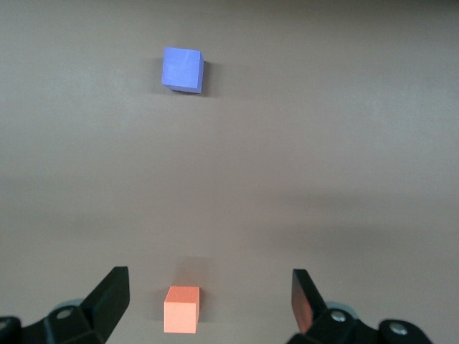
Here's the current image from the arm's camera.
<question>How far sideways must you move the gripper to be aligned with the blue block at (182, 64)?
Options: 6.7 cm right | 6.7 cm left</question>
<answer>6.7 cm left</answer>
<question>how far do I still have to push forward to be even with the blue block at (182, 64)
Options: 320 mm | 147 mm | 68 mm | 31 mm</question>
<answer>320 mm</answer>
